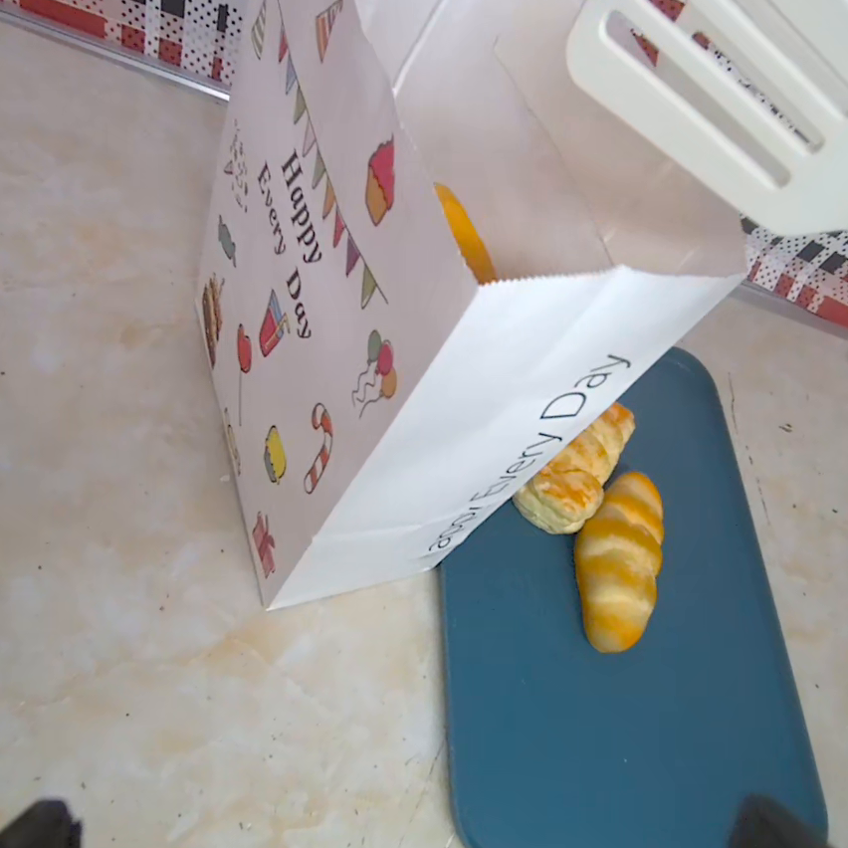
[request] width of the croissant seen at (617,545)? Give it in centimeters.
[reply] Around 5.8 cm
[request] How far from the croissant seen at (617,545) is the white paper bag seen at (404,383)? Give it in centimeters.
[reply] Around 28.6 cm
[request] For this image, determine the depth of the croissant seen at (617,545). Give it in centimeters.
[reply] Around 44.8 cm
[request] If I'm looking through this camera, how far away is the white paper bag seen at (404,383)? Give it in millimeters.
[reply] Around 212 mm
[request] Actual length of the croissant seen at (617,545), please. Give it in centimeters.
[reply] Around 11.5 cm
